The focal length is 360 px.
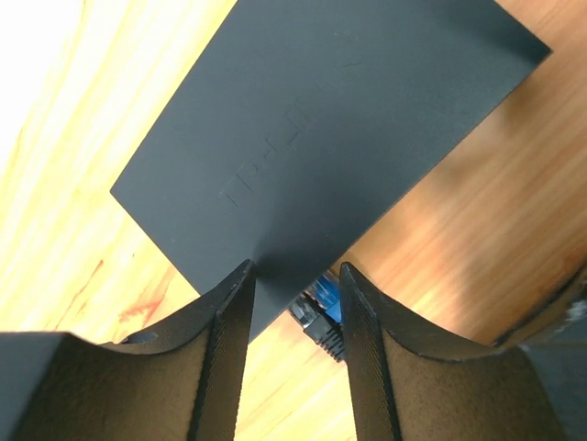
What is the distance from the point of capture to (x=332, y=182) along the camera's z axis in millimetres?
136

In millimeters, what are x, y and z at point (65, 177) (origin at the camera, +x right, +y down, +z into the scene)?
(-140, -27, 212)

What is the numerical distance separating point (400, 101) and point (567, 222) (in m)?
0.08

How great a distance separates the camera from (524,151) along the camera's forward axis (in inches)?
5.38

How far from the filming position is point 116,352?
0.04m

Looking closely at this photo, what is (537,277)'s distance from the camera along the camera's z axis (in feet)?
0.46

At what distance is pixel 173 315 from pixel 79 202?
6.35 inches

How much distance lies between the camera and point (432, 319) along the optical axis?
0.16m

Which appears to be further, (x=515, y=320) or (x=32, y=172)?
(x=32, y=172)

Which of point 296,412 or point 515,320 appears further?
point 296,412

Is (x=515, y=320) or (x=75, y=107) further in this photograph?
(x=75, y=107)

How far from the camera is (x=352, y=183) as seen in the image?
0.13 m

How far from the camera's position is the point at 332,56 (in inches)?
5.11

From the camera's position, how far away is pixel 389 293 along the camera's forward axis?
0.16 metres

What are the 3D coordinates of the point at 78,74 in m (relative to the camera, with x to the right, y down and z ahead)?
(-0.124, -0.083, 0.199)

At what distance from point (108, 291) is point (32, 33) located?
0.16 metres

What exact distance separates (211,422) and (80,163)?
187mm

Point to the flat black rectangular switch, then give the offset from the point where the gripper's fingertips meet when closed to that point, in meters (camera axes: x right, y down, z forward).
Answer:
[330, 119], offset (0.013, -0.059, -0.016)
